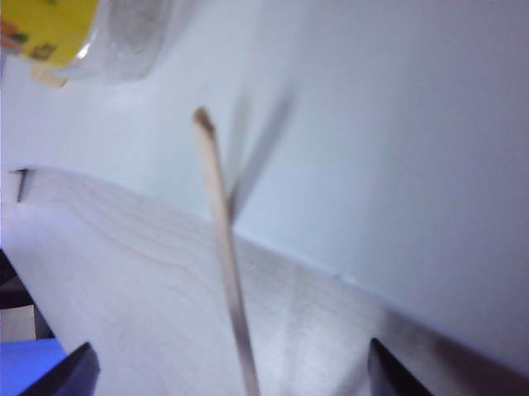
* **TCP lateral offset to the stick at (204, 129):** left by 9 mm
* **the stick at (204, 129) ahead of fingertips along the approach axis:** 31 mm
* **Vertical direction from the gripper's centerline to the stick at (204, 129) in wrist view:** up
